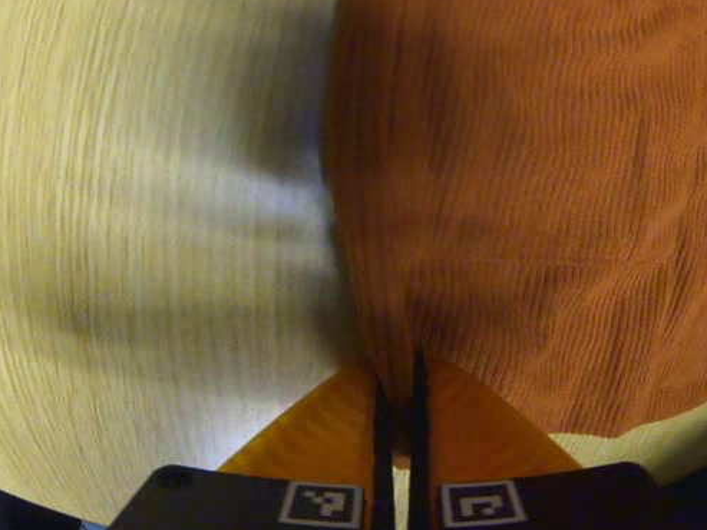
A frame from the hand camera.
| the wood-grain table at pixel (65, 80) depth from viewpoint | 3.9 inches. |
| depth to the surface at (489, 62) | 4.3 inches. |
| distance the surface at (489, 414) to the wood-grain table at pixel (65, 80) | 5.9 inches. |
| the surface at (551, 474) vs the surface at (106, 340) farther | The surface at (106, 340). |
